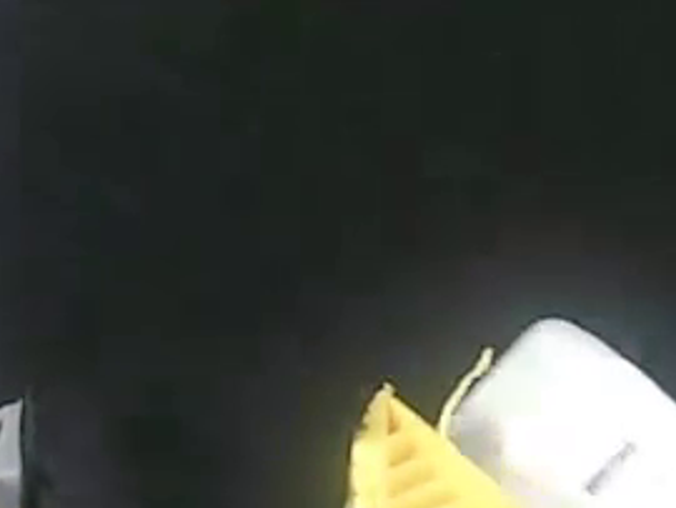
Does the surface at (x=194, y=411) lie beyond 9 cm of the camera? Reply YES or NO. YES.
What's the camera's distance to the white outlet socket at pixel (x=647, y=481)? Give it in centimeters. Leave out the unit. 13.3
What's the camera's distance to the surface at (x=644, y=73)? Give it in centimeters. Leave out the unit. 14.4
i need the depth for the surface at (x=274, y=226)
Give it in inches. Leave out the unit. 5.5
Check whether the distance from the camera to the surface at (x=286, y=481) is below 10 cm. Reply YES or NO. NO.
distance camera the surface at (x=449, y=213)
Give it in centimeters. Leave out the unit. 14.2
